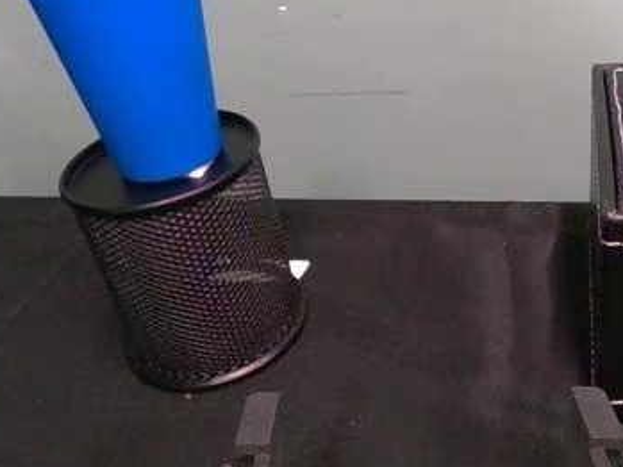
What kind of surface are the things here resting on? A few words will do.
A dark, nearly black flat surface
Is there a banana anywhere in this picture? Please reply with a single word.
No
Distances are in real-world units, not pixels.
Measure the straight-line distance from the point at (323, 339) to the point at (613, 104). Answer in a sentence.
The direct distance between the point at (323, 339) and the point at (613, 104) works out to 16.5 cm.
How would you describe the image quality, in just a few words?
Slightly soft and low-resolution
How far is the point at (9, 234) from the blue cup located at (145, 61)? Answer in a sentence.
The point at (9, 234) and the blue cup located at (145, 61) are 26.6 cm apart.
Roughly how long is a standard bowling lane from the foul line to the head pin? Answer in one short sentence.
It is about 18 metres, or 60 feet, long.
